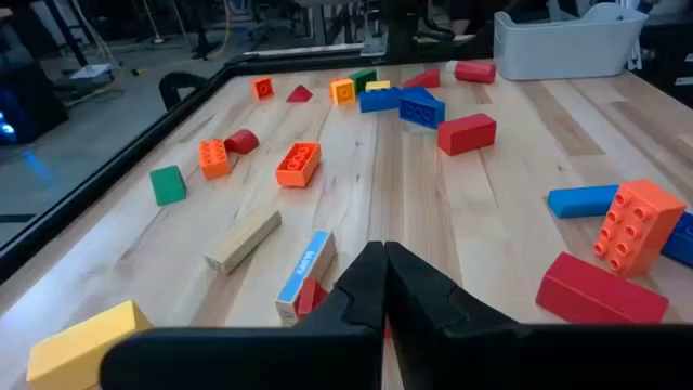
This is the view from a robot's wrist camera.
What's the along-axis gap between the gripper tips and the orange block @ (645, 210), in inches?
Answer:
4.3 inches ahead.
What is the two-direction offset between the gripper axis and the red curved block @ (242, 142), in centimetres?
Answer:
Move the gripper 15.3 centimetres to the left and 3.3 centimetres down.
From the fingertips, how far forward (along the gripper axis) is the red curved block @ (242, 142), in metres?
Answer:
About 0.361 metres.
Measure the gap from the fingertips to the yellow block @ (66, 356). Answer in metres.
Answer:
About 0.225 metres straight-line.
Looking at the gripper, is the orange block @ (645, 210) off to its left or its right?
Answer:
right
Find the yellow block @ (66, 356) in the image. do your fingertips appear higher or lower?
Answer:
In the image, the fingertips appear higher than the yellow block @ (66, 356).
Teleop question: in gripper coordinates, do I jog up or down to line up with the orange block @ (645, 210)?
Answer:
In the gripper frame, pointing straight at the orange block @ (645, 210) requires the gripper to move down.
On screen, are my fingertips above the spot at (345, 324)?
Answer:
Yes.
